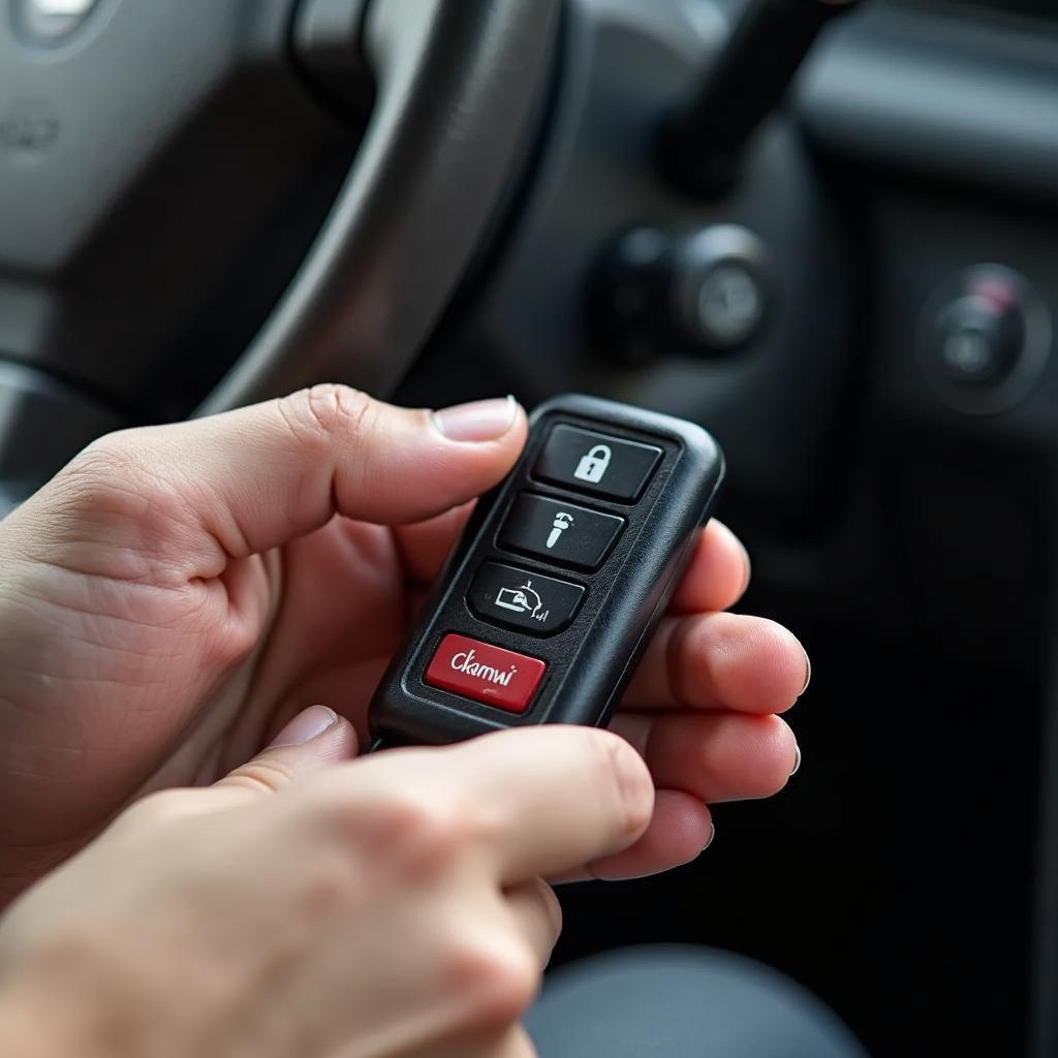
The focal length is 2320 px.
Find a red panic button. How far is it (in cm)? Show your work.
Location: (485, 673)
Edges: (432, 659), (536, 686)
Span in pixels = √((536 − 432)² + (686 − 659)²) = 107 px
True span ≈ 1.6 cm
Distance from the camera = focal length × true span / span in pixels = 2320 × 1.6 / 107 = 34.7 cm
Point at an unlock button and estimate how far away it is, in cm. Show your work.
Location: (560, 531)
Edges: (503, 523), (616, 539)
Span in pixels = √((616 − 503)² + (539 − 523)²) = 114 px
True span ≈ 1.8 cm
Distance from the camera = focal length × true span / span in pixels = 2320 × 1.8 / 114 = 36.6 cm
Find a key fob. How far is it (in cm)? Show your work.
Location: (554, 577)
Edges: (424, 742), (680, 422)
Span in pixels = √((680 − 424)² + (742 − 422)²) = 410 px
True span ≈ 6.5 cm
Distance from the camera = focal length × true span / span in pixels = 2320 × 6.5 / 410 = 36.8 cm
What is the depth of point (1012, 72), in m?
0.475
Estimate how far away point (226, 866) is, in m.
0.287
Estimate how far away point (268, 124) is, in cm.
40.8
